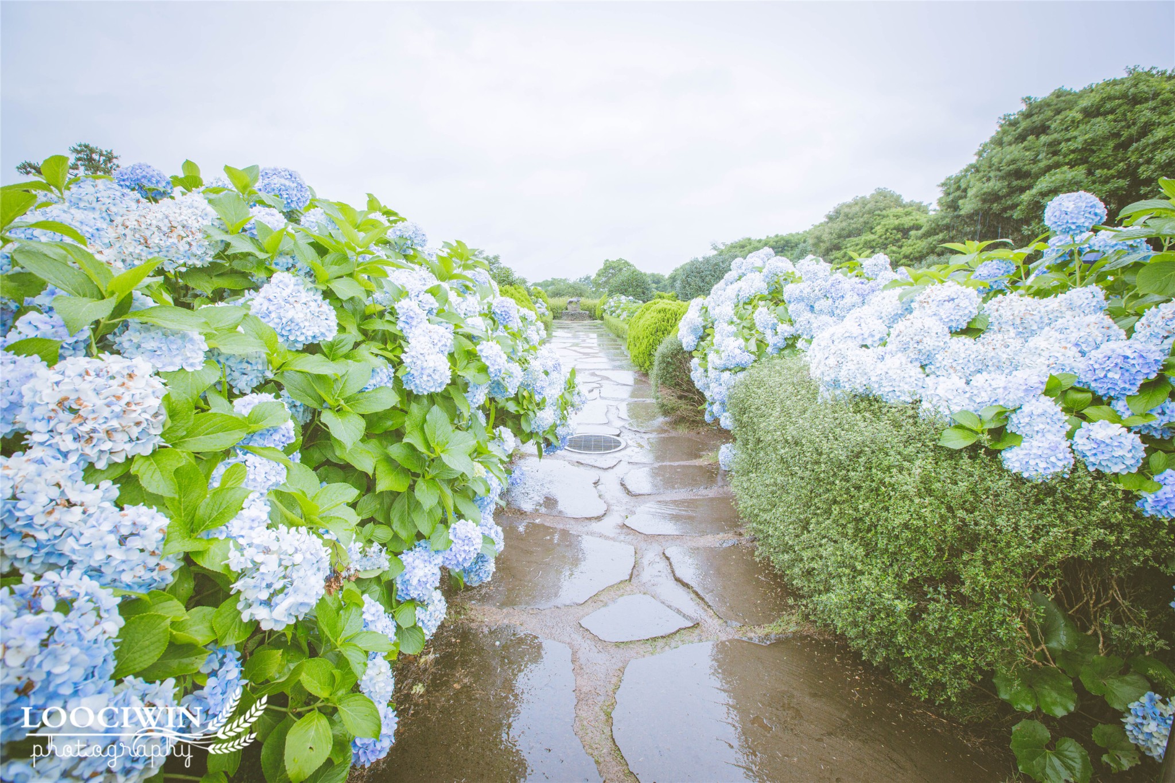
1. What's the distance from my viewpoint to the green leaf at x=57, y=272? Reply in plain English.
About 30.8 inches.
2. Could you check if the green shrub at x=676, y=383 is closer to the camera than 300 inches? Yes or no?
Yes.
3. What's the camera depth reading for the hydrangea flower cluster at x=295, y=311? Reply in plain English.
The depth is 40.5 inches.
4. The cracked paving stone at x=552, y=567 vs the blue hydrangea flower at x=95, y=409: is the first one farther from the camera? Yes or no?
Yes.
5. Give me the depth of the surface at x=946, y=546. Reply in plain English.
Depth: 46.3 inches.
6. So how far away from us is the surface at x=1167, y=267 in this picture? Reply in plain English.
Around 48.4 inches.
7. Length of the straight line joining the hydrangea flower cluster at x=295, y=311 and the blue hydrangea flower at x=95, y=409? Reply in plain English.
approx 14.6 inches
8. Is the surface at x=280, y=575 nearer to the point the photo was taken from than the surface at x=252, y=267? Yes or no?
Yes.
